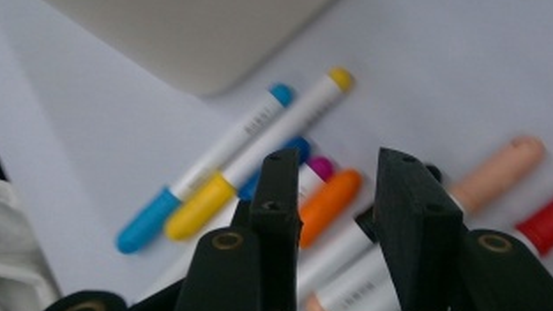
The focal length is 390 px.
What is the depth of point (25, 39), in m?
0.313
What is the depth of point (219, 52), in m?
0.206
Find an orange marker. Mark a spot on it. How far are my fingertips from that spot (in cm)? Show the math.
Where the fingertips would meet: pixel (330, 172), depth: about 11.2 cm
Orange marker: pixel (324, 205), depth: about 19.5 cm
Ahead = object depth - fingertip depth = 19.5 - 11.2 = 8.3 cm
Right of the fingertips: about 0.3 cm
Down from the fingertips: about 2.2 cm
Distance = sqrt(ahead^2 + right^2 + down^2) = sqrt(8.3^2 + 0.3^2 + 2.2^2) = 8.6 cm
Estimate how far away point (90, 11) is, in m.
0.150
